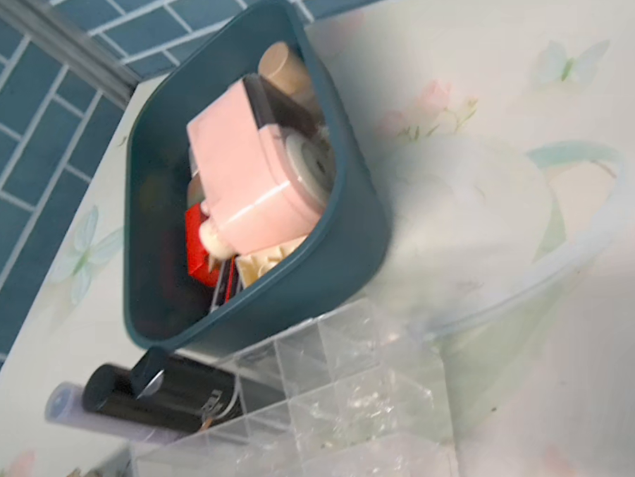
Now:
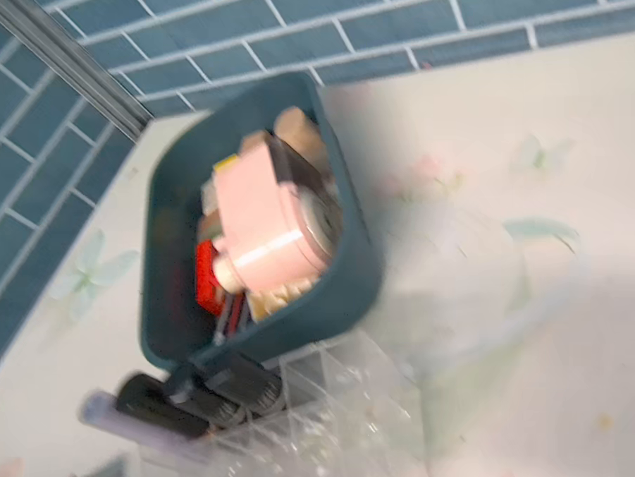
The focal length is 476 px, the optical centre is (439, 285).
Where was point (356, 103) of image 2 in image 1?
[350, 33]
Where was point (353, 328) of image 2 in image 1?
[359, 292]
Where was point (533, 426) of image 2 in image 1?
[578, 390]
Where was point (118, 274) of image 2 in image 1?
[113, 250]
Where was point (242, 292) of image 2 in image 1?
[232, 258]
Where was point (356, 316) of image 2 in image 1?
[363, 277]
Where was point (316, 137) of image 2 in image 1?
[304, 74]
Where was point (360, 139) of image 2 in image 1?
[357, 75]
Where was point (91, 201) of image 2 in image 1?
[87, 176]
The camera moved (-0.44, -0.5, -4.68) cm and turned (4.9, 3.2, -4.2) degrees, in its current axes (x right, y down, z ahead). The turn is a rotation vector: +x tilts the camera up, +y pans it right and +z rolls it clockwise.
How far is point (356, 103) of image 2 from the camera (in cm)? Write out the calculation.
Match in image 1: (350, 33)
Lens distortion: small, but non-square pixels can throw off triangulation
Estimated depth ≈ 47.7 cm
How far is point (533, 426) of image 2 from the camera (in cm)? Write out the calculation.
Match in image 1: (578, 390)
Lens distortion: small, but non-square pixels can throw off triangulation
Estimated depth ≈ 26.5 cm
